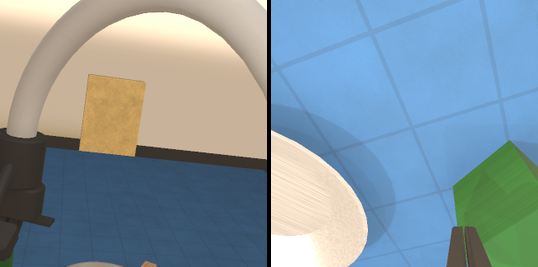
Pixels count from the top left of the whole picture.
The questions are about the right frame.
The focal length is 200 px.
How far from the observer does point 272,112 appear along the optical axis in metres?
0.145

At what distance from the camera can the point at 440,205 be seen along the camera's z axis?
0.540 feet

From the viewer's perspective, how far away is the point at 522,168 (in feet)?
0.341

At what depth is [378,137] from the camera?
14.2 centimetres

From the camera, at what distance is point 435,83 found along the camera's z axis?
0.392ft

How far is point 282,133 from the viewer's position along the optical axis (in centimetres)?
15.2

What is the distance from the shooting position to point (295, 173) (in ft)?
0.529
